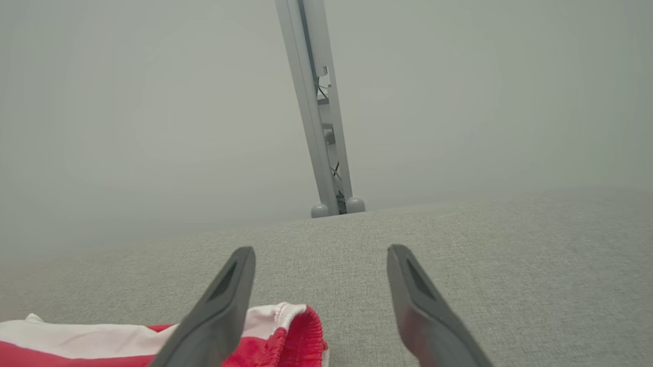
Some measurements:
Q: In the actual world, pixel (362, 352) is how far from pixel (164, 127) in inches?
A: 23.9 inches
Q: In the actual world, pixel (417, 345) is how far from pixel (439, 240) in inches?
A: 10.0 inches
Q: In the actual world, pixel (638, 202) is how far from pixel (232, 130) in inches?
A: 23.9 inches
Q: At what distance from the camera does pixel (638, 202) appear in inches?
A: 12.9 inches
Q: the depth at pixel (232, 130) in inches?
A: 25.7 inches
